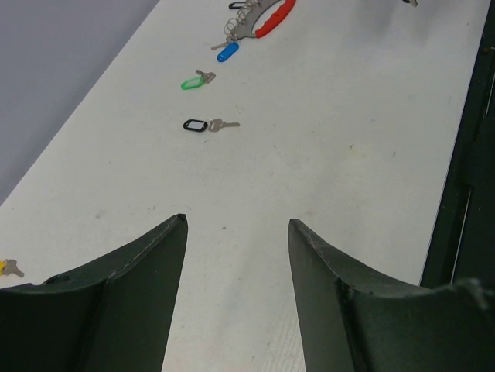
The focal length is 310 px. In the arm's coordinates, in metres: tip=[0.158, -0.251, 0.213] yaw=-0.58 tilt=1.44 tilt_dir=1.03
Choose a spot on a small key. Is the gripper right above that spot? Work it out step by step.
Small key: pixel (215, 124)
Spot straight below the gripper: (307, 304)
Error right in the image: about -0.120 m
Error up in the image: about 0.278 m
Image right, in the arm's axes = (cos(yaw), sin(yaw)) = (cos(-0.58), sin(-0.58)) = (0.836, -0.548)
Image up, in the arm's axes = (-sin(yaw), cos(yaw)) = (0.548, 0.836)
Move = error right * image right + error up * image up = -0.120 * (0.836, -0.548) + 0.278 * (0.548, 0.836) = (0.052, 0.298) m
Target = tip + move = (0.158, -0.251) + (0.052, 0.298) = (0.210, 0.047) m
Distance to move = sqrt(0.052^2 + 0.298^2) = 0.303 m
Lined up (within 0.02 m)? 0.303 >= 0.02, so no
